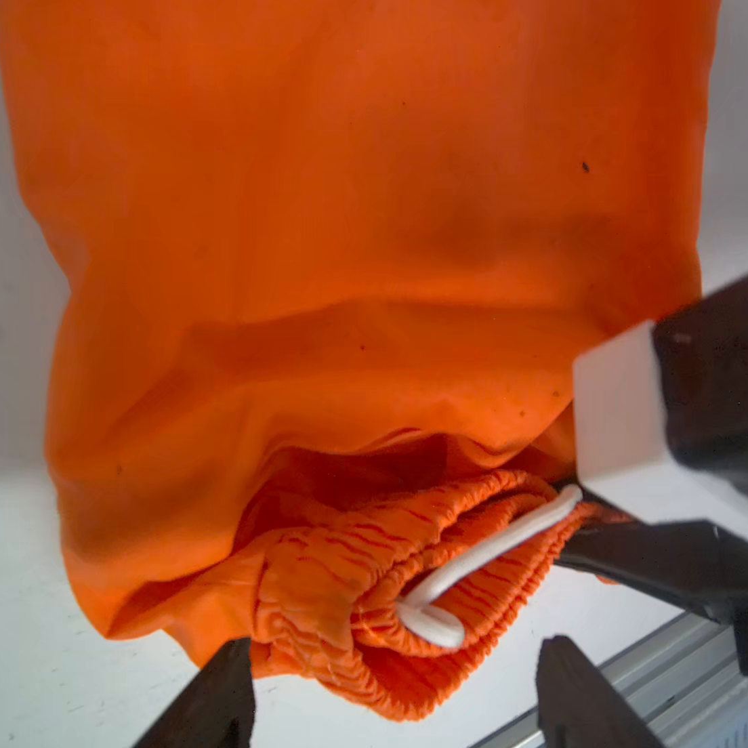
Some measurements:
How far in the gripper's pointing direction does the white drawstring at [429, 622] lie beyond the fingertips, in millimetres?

34 mm.

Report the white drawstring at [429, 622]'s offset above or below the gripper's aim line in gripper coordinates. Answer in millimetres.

33 mm down.

